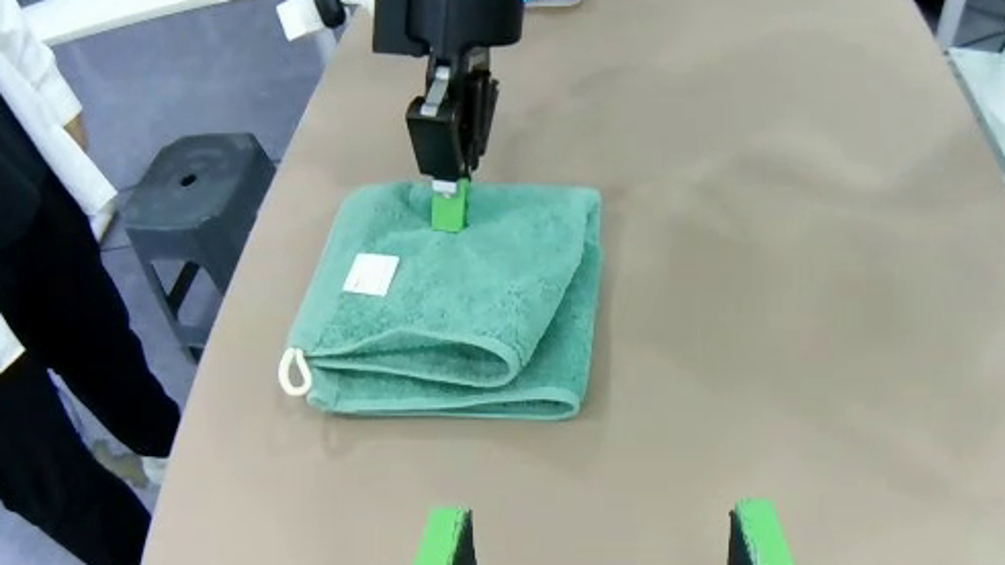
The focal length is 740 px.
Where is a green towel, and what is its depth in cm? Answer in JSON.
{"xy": [477, 330], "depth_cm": 42.9}
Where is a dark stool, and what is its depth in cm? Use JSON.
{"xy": [191, 207], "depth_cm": 122.5}
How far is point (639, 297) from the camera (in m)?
0.48
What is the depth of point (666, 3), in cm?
68.9
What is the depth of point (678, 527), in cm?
38.9
